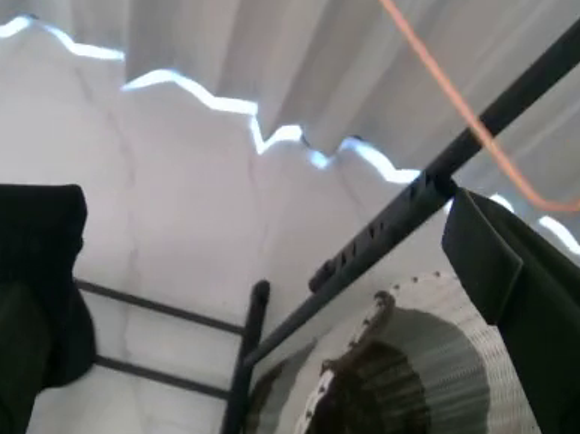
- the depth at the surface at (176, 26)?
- 120 cm.
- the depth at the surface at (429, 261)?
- 136 cm.
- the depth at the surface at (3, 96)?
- 114 cm.
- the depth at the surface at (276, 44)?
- 120 cm.
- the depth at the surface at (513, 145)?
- 123 cm.
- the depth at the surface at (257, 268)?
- 116 cm.
